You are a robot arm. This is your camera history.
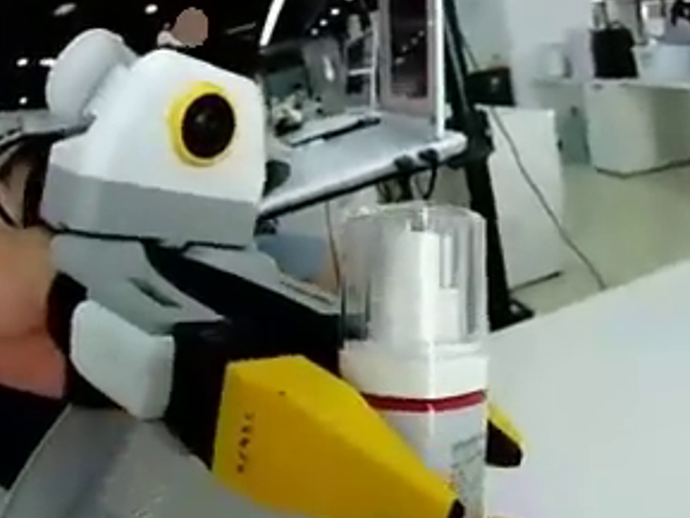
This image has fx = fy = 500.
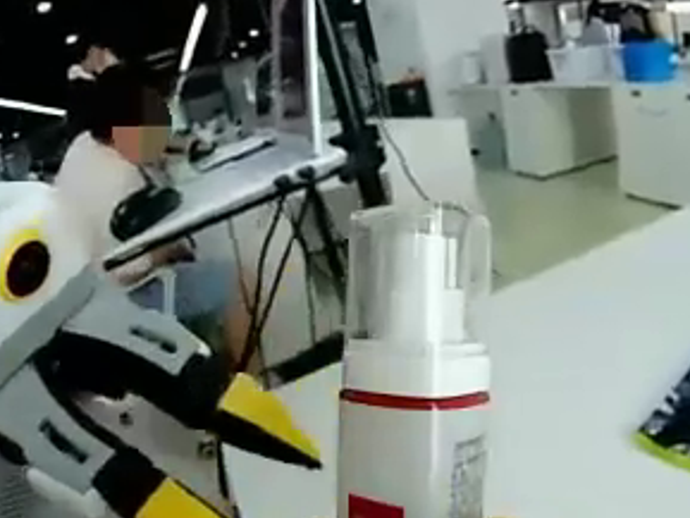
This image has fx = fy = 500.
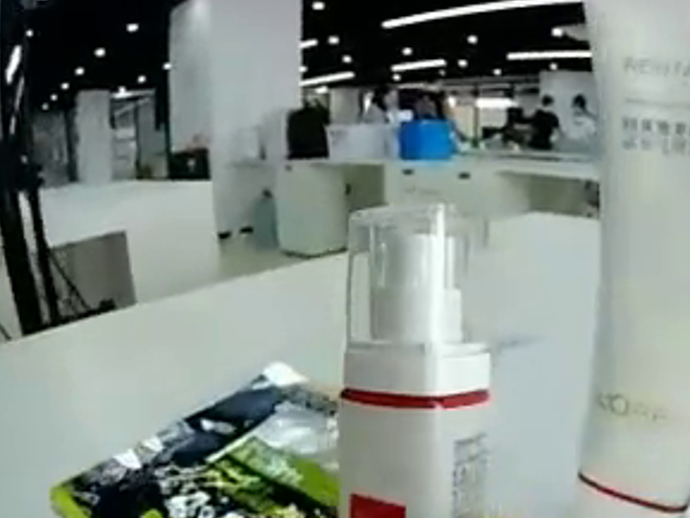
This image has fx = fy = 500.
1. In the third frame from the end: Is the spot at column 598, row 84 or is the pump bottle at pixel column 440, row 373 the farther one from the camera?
The spot at column 598, row 84.
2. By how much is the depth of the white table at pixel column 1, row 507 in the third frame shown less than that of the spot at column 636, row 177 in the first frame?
3.06 meters.
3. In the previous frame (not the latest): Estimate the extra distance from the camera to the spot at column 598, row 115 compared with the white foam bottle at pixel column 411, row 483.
Approximately 3.36 meters.
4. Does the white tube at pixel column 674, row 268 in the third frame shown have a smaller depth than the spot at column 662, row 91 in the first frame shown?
Yes.
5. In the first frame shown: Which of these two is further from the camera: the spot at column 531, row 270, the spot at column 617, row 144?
The spot at column 617, row 144.
